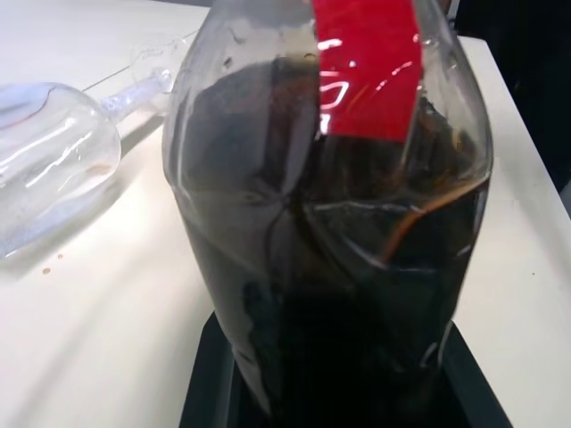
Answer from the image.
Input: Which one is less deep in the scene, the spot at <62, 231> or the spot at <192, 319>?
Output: spot at <192, 319>
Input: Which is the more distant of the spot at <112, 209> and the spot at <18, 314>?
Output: spot at <112, 209>
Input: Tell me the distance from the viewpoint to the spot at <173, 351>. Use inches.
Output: 5.7
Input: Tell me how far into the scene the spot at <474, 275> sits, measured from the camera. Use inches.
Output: 7.2
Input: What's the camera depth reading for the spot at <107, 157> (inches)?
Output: 8.4
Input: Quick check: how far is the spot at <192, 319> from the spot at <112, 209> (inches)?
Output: 3.6
